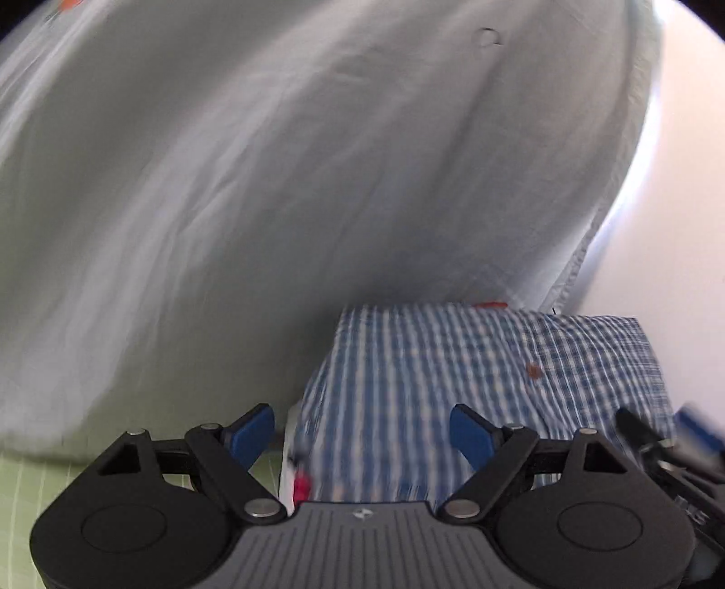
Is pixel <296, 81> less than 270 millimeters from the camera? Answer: yes
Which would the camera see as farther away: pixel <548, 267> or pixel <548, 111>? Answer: The more distant is pixel <548, 267>.
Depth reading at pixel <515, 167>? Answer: 233 millimeters.
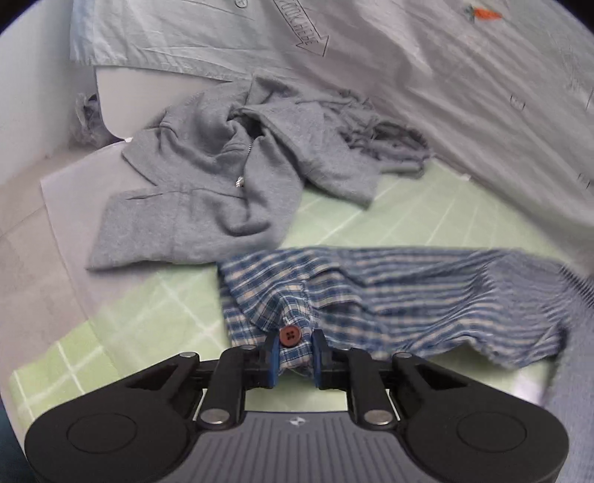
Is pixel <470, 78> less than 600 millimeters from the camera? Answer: yes
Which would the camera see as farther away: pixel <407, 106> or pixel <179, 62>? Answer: The more distant is pixel <407, 106>.
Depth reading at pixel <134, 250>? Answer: 176 millimeters.
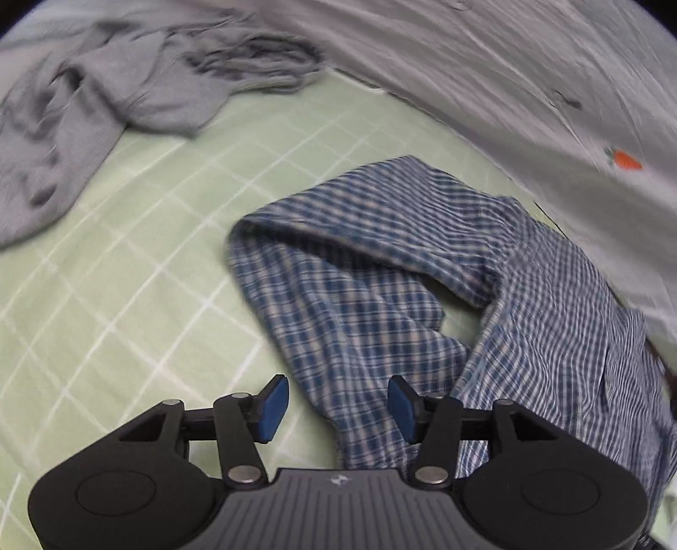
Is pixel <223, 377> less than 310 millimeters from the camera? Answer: yes
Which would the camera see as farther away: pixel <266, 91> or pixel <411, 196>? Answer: The more distant is pixel <266, 91>.
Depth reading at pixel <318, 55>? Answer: 348 millimeters.
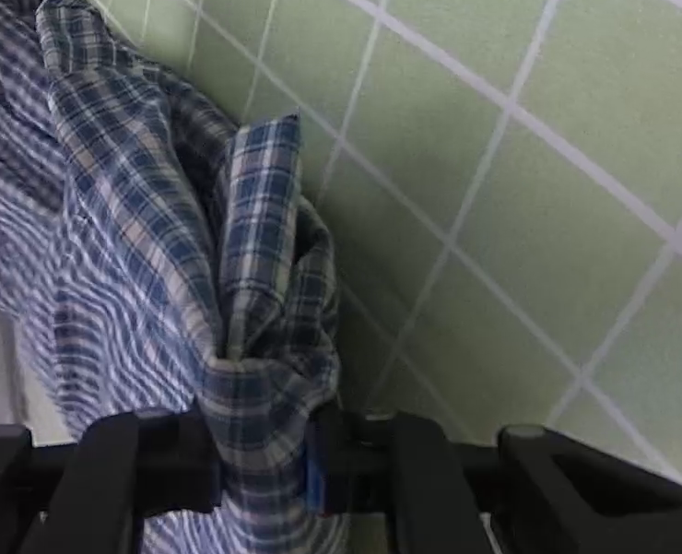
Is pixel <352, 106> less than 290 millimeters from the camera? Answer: yes
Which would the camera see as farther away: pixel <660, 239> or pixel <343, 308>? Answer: The more distant is pixel <343, 308>.
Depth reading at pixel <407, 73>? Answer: 164 millimeters.
